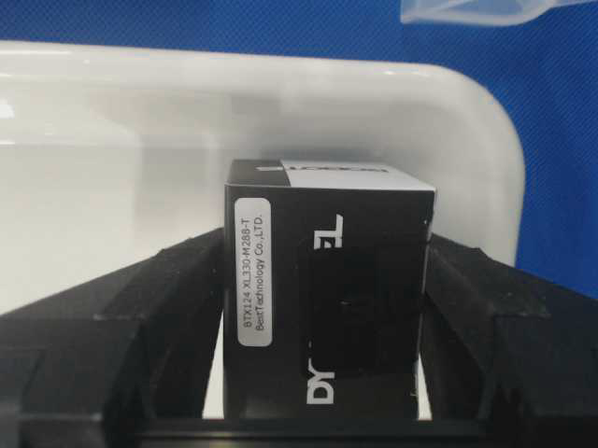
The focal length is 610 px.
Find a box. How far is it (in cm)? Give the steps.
Location: (327, 238)
Edge pixels: (226, 289), (422, 290)
Apparent span = √((422 − 226)² + (290 − 289)²) = 196 px
Real span ≈ 4.3 cm
Distance = focal length × real span ÷ apparent span = 610 × 4.3 ÷ 196 = 13.4 cm
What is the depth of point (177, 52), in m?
0.149
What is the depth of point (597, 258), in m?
0.214
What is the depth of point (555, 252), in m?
0.211
